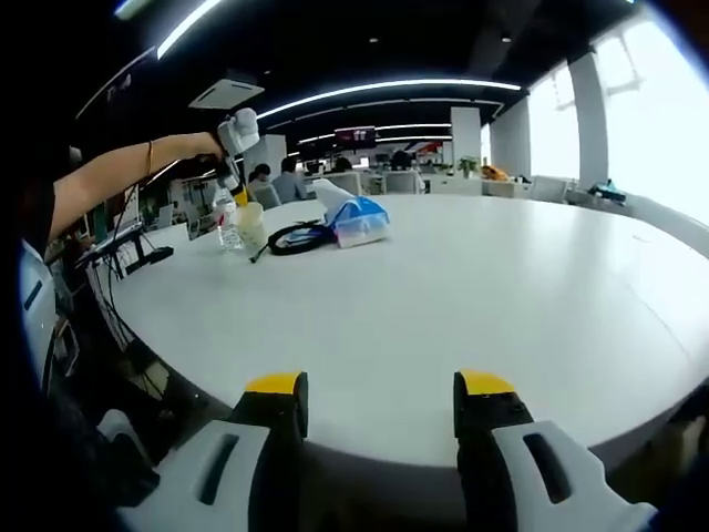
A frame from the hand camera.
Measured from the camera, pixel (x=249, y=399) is 73 mm away.
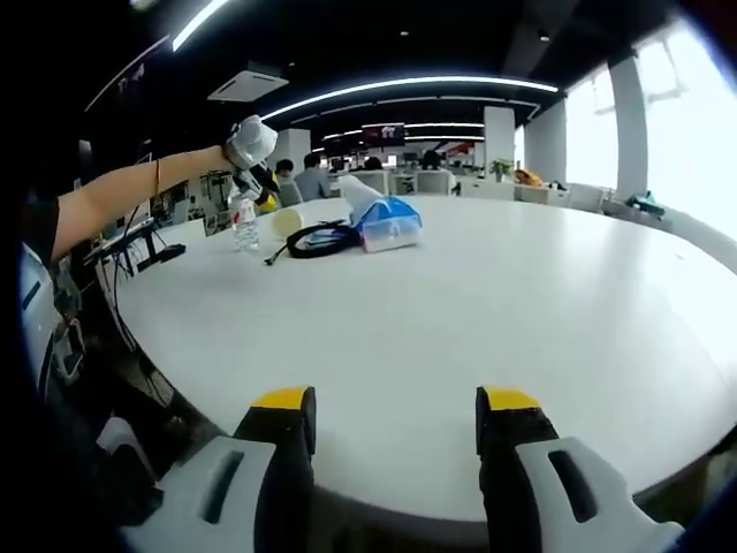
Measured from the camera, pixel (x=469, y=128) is 4779 mm away.
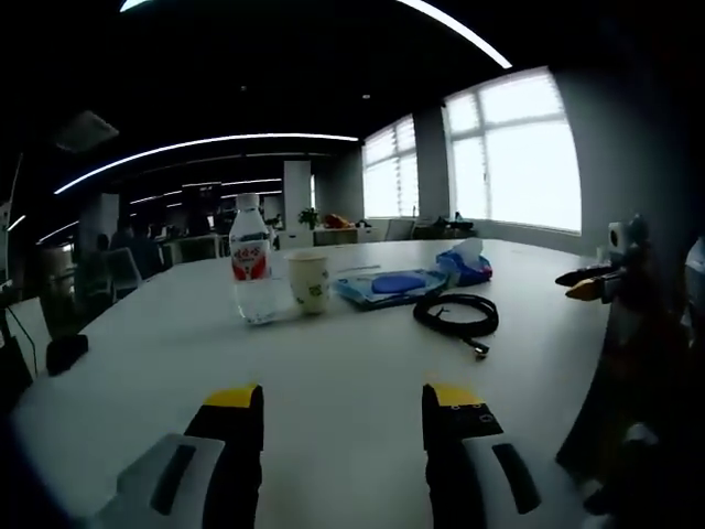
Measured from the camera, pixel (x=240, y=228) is 273 mm away.
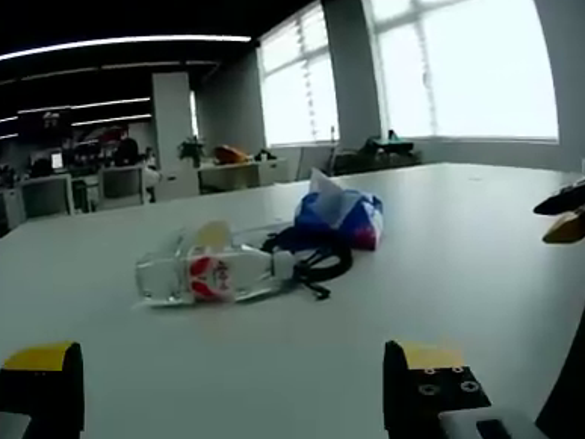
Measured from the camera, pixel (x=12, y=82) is 3510 mm away.
